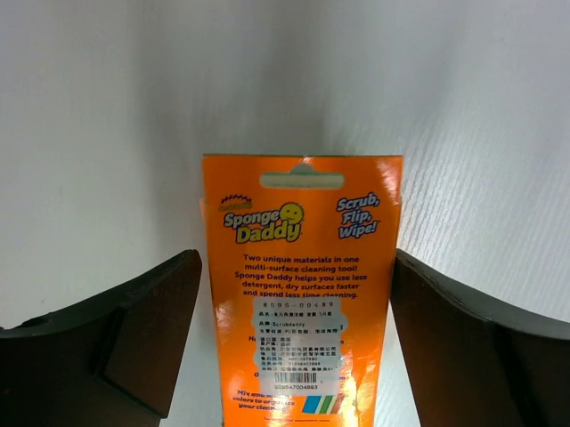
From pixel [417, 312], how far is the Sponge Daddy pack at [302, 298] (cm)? 4.1
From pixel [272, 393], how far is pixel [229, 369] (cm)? 2.2
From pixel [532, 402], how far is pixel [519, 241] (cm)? 14.3
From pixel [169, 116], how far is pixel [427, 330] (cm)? 13.7
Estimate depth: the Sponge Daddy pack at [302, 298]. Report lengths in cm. 13.1
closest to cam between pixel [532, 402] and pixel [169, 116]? pixel [532, 402]
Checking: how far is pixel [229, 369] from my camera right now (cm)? 14.2
